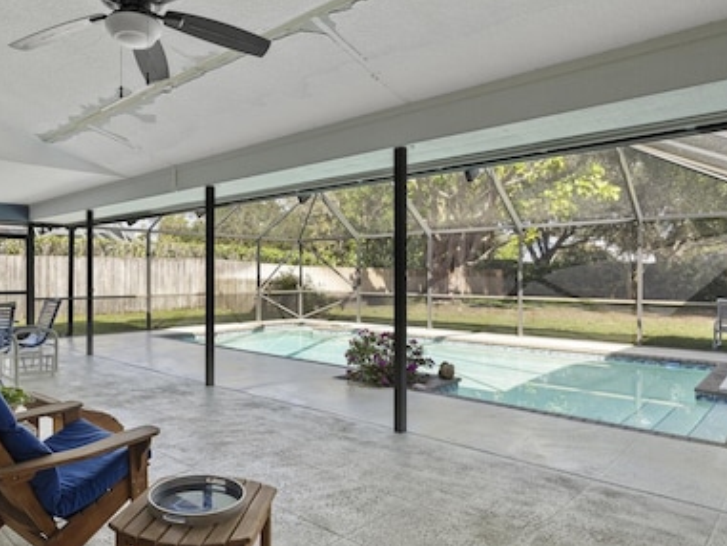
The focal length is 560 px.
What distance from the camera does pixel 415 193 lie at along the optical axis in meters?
10.5

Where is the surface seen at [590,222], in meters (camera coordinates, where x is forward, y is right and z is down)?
(10.15, 3.69, -0.84)

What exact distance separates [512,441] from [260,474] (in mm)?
1956

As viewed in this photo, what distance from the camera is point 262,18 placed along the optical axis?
3.36 m

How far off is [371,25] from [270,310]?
10147 millimetres

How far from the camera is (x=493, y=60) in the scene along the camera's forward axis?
361 centimetres

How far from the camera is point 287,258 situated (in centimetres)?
1306

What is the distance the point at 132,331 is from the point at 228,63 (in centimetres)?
841

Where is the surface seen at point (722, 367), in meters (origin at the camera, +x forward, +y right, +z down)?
(8.04, 4.49, 1.22)

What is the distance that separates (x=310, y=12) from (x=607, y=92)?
1.78 meters

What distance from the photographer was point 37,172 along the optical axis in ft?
20.8

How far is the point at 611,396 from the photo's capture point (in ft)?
21.5

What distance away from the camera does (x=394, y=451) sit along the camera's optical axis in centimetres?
392

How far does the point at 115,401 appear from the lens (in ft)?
16.2

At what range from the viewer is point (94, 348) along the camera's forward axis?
840 cm

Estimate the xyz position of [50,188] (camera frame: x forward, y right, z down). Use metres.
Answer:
(7.56, -4.62, -1.26)

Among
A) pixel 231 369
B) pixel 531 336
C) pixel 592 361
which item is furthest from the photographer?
pixel 531 336

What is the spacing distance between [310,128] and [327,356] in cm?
443

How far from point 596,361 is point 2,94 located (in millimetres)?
8305

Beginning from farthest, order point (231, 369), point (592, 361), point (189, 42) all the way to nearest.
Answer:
point (592, 361) → point (231, 369) → point (189, 42)

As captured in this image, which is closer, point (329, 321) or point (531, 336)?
point (531, 336)

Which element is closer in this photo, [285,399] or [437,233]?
[285,399]

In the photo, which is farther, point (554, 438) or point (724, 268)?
point (724, 268)
